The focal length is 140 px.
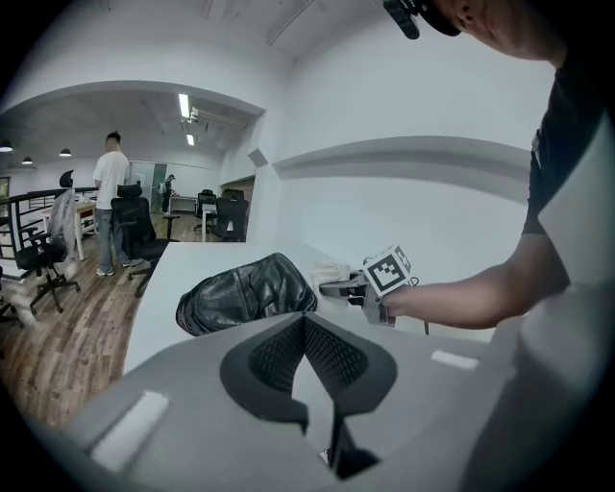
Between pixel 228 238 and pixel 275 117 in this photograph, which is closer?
pixel 275 117

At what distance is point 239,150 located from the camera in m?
3.07

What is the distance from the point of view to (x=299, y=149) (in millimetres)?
1106

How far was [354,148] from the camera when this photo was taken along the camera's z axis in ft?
2.58

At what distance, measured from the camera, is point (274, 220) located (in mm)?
1744

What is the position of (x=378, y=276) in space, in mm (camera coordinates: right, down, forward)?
(131, 58, 240)

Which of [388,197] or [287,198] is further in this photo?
[287,198]

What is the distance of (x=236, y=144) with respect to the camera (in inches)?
136.88

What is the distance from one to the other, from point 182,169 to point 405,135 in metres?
6.45

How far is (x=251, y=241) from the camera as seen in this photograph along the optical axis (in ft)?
6.08

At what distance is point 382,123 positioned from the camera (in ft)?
1.86

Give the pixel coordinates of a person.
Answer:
[111, 197]

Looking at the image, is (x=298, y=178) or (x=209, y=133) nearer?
(x=298, y=178)

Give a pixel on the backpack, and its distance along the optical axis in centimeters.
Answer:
(244, 292), 37.3 centimeters

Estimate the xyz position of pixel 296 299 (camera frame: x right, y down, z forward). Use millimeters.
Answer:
(-18, 120, 301)

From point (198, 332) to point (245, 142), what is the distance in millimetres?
3706

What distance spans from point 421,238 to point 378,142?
55.1 centimetres

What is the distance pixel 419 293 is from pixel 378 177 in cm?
78.0

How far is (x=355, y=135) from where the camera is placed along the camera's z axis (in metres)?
0.70
